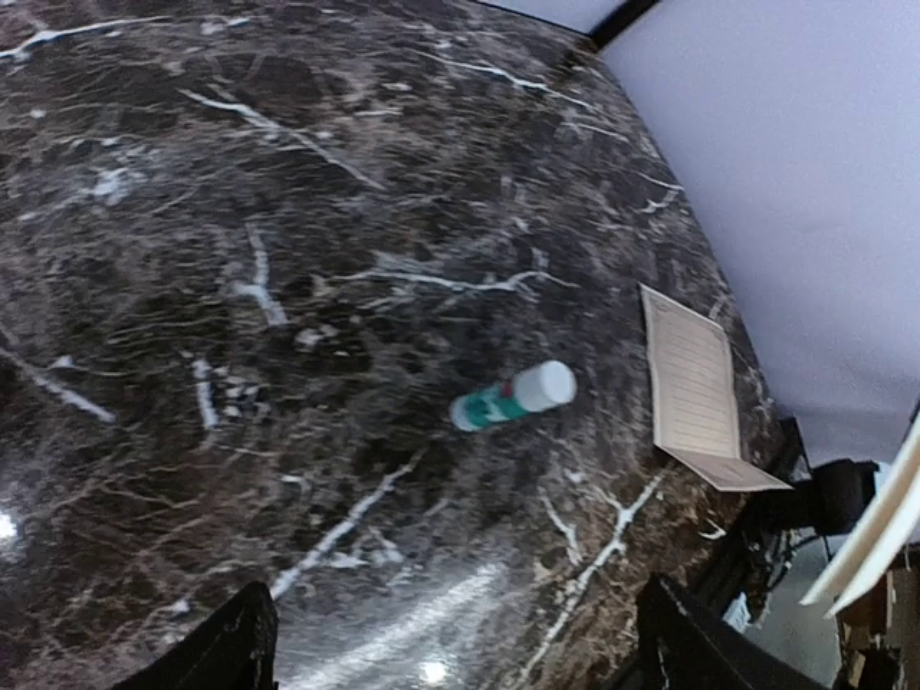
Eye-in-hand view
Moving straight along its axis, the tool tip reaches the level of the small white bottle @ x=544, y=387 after 16.1 cm.
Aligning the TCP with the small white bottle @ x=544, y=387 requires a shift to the right.
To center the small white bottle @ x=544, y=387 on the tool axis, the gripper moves 4.7 cm to the right and 3.5 cm down.
